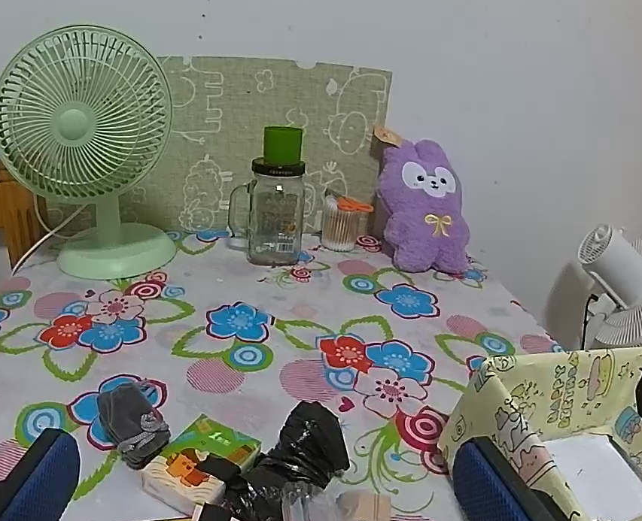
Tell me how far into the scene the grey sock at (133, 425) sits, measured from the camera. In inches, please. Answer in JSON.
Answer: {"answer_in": 11.1}
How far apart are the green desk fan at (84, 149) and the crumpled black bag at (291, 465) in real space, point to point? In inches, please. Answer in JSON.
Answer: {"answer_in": 15.4}
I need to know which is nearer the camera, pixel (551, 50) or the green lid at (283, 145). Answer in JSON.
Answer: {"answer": "green lid at (283, 145)"}
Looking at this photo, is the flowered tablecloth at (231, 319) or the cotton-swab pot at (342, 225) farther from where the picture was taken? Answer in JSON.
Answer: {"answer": "cotton-swab pot"}
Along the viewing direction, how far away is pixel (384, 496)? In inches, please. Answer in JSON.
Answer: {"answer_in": 10.7}
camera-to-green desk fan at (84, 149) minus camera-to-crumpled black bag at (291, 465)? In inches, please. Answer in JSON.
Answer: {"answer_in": 6.7}
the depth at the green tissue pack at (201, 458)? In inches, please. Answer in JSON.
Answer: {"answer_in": 11.1}
